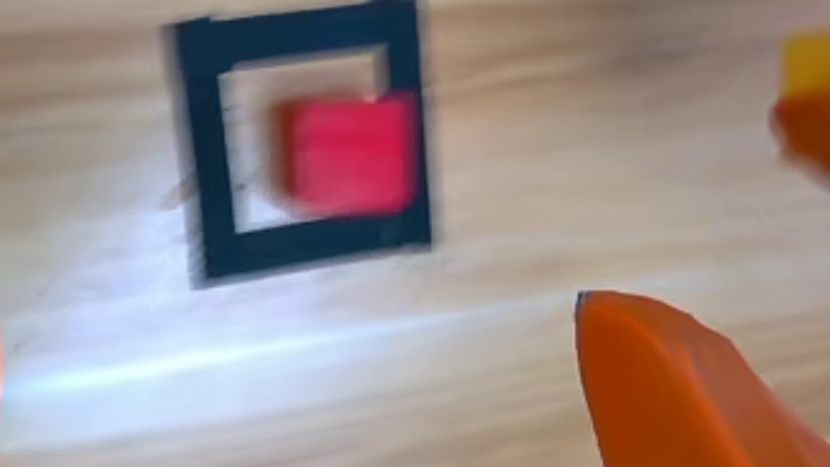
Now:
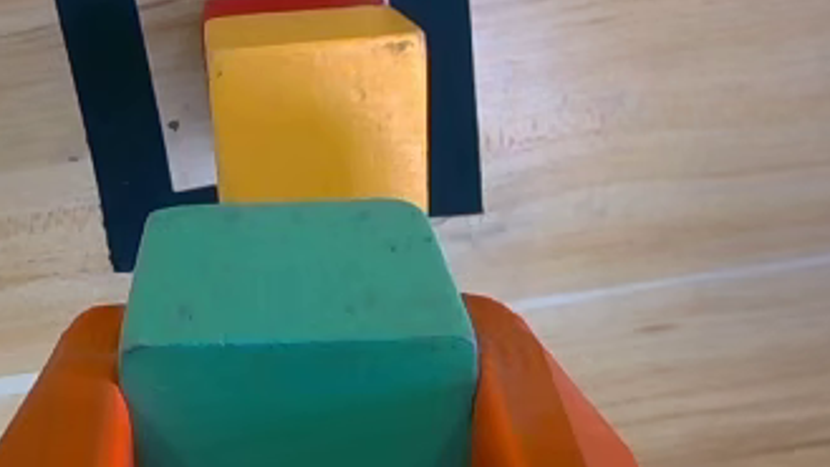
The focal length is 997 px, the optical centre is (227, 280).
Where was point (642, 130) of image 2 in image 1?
[526, 199]
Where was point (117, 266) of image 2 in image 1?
[195, 285]
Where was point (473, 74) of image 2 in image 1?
[427, 160]
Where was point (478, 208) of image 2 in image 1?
[430, 248]
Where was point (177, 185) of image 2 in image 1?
[239, 229]
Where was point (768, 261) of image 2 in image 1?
[604, 287]
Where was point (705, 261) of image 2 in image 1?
[567, 286]
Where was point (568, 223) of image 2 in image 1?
[485, 259]
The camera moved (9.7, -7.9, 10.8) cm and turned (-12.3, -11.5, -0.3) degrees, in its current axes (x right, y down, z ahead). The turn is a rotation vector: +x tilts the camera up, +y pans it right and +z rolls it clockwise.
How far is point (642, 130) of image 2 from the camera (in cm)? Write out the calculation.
Same point in image 1: (526, 199)
Lens distortion: small
With the camera's turn undone = (526, 199) rotated by (12.3, 11.5, 0.3) degrees = (783, -40)
Parallax in y = -40 − 130 = -170 px
Pixels from centre = -40 − 280 = -320 px
Depth = (focal length × move down − pixels from centre × move ahead) / parallax = (997 × (-7.9) − (-320) × 10.8) / (-170) = (-7876.3 − (-3456)) / (-170) = -4420.3 / (-170) = 26.0 cm
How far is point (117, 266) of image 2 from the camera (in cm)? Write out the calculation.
Same point in image 1: (195, 285)
Lens distortion: small
With the camera's turn undone = (195, 285) rotated by (12.3, 11.5, 0.3) degrees = (400, 66)
Parallax in x = 400 − 117 = 283 px
Pixels from centre = 400 − 227 = 173 px
Depth = (focal length × move right − pixels from centre × move ahead) / parallax = (997 × 9.7 − 173 × 10.8) / 283 = (9670.9 − 1868.4) / 283 = 7802.5 / 283 = 27.6 cm
